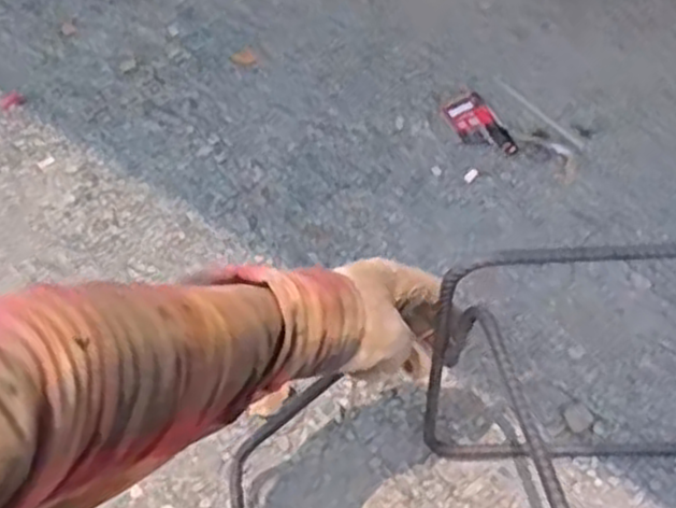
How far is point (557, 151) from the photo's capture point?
3.192 ft

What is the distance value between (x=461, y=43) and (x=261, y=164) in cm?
32.9

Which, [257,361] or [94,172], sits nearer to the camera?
[257,361]

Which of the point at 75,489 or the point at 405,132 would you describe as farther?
the point at 405,132

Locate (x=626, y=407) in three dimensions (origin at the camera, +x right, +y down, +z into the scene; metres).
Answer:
(0.263, 0.140, 0.755)

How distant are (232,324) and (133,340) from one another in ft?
0.244

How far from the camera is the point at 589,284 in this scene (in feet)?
2.794

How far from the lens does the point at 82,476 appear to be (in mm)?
372

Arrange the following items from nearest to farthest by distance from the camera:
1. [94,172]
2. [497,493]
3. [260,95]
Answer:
[497,493] → [94,172] → [260,95]

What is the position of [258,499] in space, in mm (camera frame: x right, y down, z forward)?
(-67, 207, 711)

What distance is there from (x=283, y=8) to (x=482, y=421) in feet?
2.174

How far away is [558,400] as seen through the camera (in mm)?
769

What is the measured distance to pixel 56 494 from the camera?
367mm

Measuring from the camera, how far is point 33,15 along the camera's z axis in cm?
114.5

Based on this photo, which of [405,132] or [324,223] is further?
[405,132]

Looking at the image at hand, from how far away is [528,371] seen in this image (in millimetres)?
790

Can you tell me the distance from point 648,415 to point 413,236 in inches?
11.67

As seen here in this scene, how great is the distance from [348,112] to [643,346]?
17.61 inches

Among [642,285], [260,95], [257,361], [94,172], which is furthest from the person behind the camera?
[260,95]

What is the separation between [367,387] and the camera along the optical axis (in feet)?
2.534

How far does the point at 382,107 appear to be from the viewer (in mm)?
1028

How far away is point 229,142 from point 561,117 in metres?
0.401

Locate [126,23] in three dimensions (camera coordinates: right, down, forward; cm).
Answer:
(-28.0, -30.6, 112.9)
